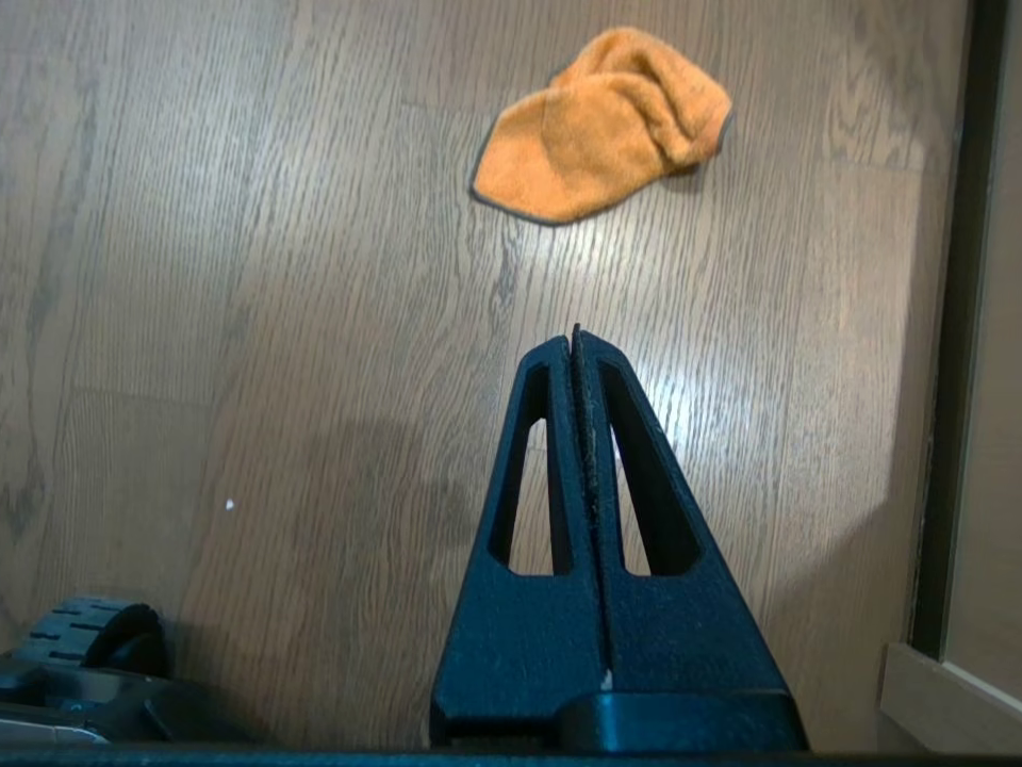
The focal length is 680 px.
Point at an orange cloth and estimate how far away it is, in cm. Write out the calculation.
Pixel: (625, 120)
Edges: (511, 211), (693, 65)
Apparent span = sqrt((693 - 511)^2 + (211 - 65)^2) = 233 px
Physical span ≈ 19.9 cm
Depth = focal length * physical span / apparent span = 680 * 19.9 / 233 = 58.1 cm
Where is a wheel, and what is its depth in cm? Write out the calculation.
Pixel: (100, 632)
Edges: (34, 626), (165, 641)
Apparent span = sqrt((165 - 34)^2 + (641 - 626)^2) = 132 px
Physical span ≈ 10.3 cm
Depth = focal length * physical span / apparent span = 680 * 10.3 / 132 = 53.1 cm
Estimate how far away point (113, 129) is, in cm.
62.1
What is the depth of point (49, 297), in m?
0.612
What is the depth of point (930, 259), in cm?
61.3
